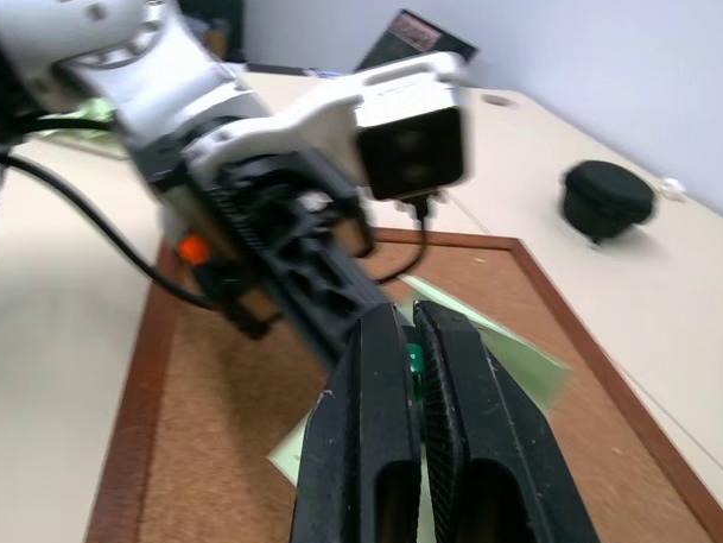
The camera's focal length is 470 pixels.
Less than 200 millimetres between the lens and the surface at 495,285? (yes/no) no
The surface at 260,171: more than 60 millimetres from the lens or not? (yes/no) yes
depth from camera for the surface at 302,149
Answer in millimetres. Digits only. 162
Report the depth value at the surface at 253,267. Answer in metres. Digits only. 0.144
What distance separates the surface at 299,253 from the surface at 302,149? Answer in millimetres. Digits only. 41
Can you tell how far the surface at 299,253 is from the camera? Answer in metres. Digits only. 0.145
